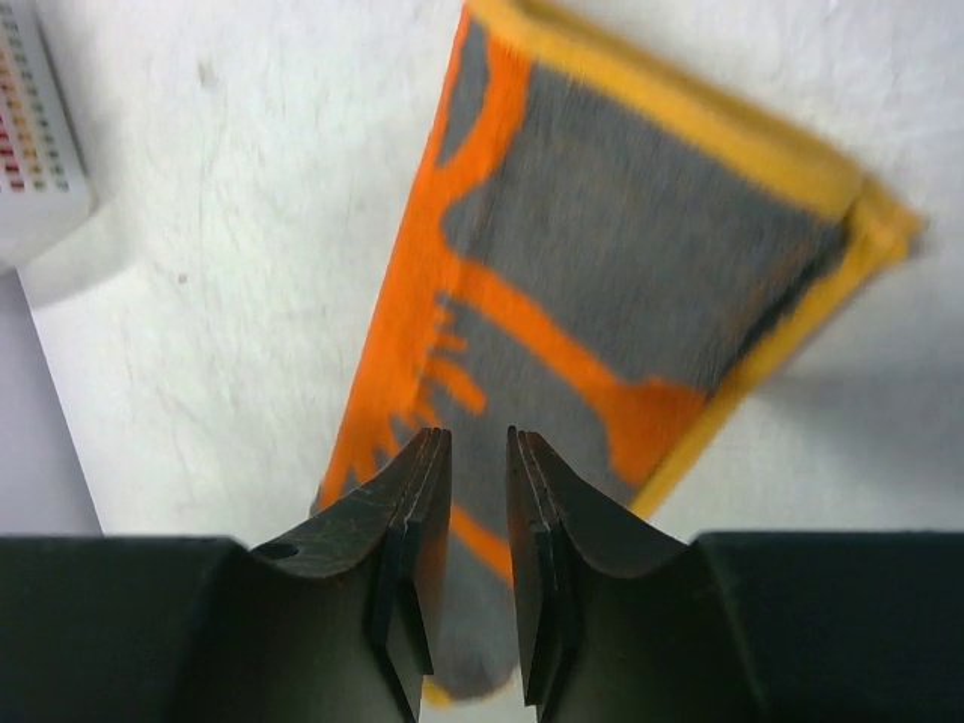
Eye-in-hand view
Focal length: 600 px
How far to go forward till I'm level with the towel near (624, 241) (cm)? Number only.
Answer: 4.0
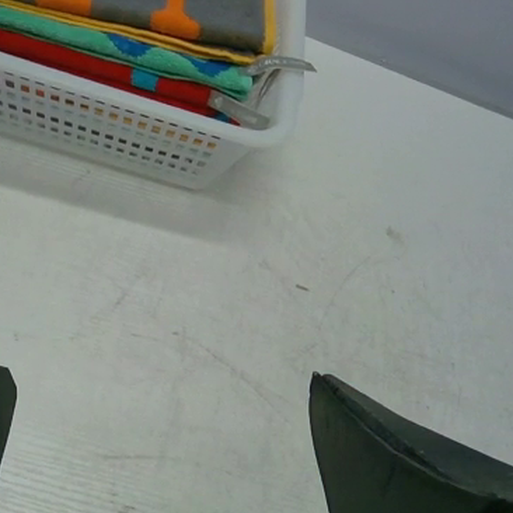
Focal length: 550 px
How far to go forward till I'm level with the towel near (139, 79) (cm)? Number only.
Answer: 31.8
